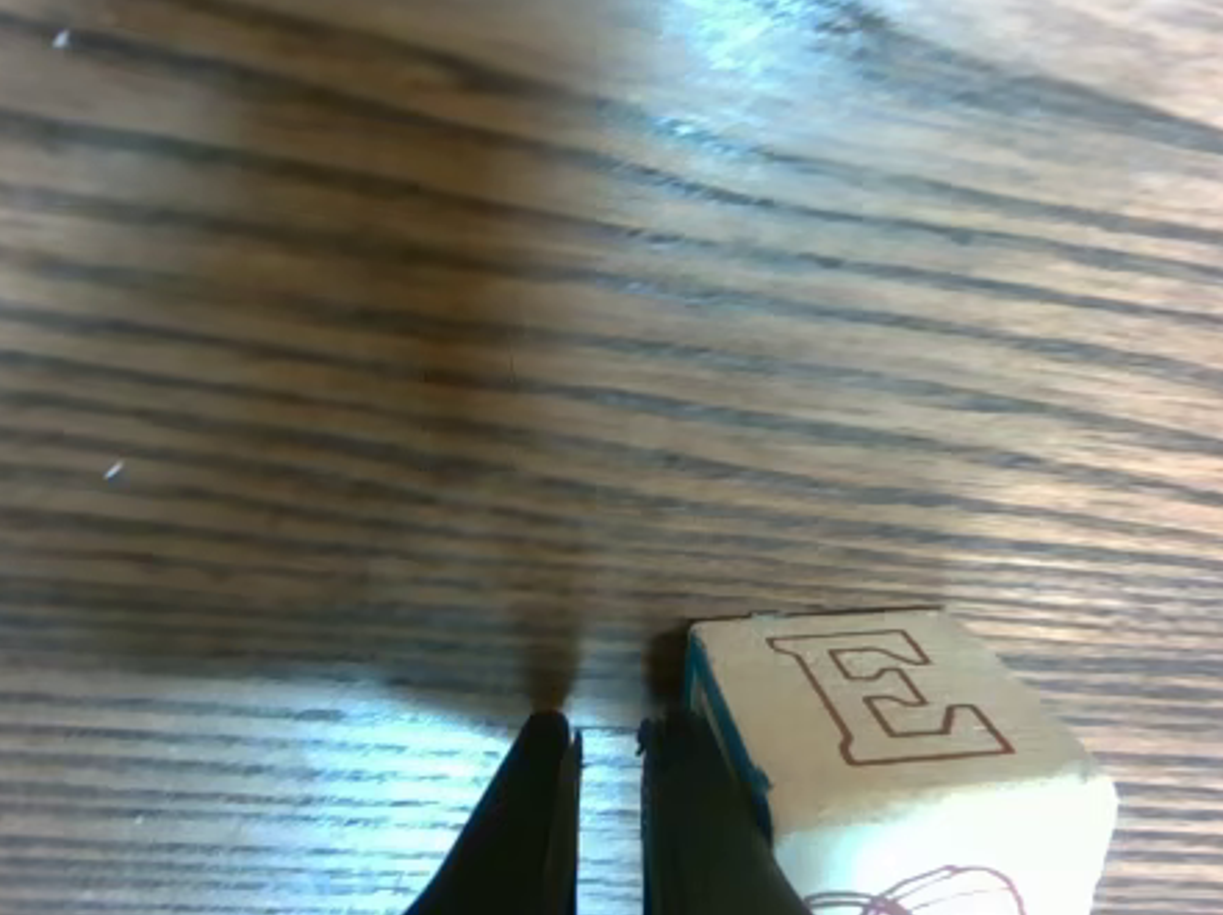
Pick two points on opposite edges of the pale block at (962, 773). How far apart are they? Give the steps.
Physical span ≈ 3.0 cm
Edges: (736, 773), (1099, 773)
Span in the image = 1099 - 736 = 363 px
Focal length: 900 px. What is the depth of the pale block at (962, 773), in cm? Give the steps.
Depth = focal length × physical span / span in the image = 900 × 3.0 / 363 = 7.4 cm
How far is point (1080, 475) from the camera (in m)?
0.10
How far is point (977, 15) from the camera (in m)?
0.08
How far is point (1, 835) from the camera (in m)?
0.10
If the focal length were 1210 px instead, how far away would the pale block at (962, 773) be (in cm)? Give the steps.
Depth = focal length × physical span / span in the image = 1210 × 3.0 / 363 = 10.0 cm
